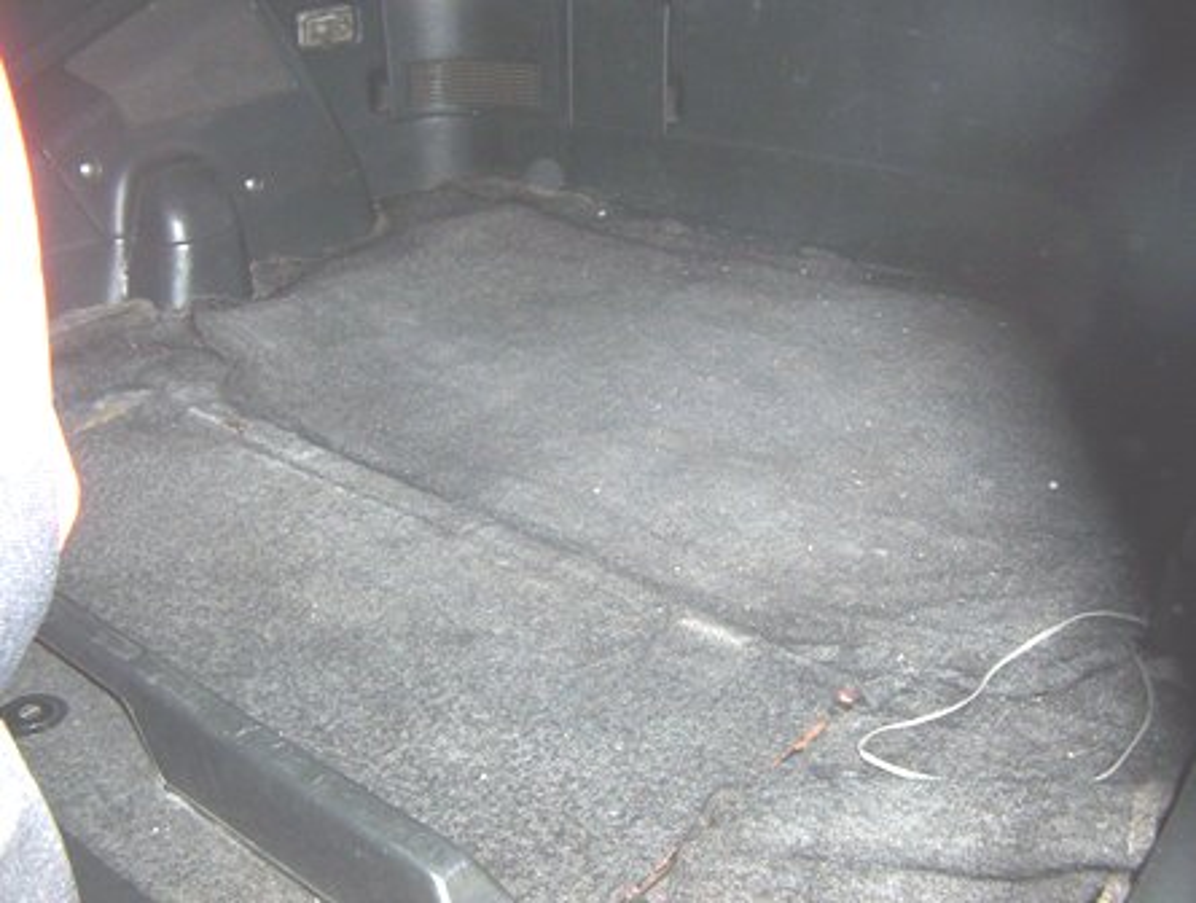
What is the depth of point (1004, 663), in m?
0.793
